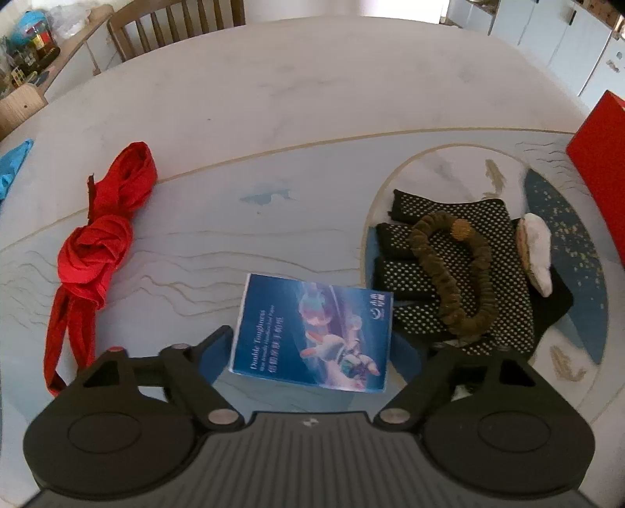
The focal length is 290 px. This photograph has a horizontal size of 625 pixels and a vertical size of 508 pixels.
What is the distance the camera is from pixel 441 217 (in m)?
0.17

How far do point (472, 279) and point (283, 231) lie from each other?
123 mm

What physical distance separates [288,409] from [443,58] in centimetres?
42.2

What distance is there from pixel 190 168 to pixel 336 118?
129 millimetres

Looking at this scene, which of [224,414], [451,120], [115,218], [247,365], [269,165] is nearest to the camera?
[224,414]

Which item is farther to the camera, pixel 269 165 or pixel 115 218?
pixel 269 165

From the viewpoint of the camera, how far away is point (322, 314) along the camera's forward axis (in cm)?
13.6

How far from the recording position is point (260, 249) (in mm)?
181

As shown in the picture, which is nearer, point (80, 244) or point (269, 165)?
point (80, 244)

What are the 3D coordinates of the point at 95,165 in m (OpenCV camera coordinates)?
(-0.210, -0.094, 0.221)

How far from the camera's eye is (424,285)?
6.36 inches

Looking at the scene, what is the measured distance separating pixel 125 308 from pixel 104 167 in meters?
0.15

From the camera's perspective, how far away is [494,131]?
231 mm

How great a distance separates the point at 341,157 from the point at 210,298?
0.450 feet

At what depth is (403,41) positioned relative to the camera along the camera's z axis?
0.994 ft

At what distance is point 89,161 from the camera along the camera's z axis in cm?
22.3

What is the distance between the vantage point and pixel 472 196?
0.20 meters

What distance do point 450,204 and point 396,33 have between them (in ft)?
1.03

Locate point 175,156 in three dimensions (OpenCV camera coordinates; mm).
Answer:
(-111, -87, 217)

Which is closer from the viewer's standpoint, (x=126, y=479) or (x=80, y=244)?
(x=126, y=479)

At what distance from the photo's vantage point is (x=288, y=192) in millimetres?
198

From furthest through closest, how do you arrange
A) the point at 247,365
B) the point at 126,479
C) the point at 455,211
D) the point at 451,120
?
the point at 451,120, the point at 455,211, the point at 247,365, the point at 126,479

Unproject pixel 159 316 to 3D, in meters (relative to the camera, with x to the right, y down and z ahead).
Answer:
(-0.093, 0.035, 0.164)
